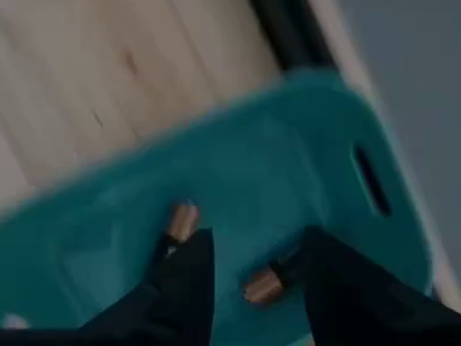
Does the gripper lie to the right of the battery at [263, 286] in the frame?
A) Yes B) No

B)

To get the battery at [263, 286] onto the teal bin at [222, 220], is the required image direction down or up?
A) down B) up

B)

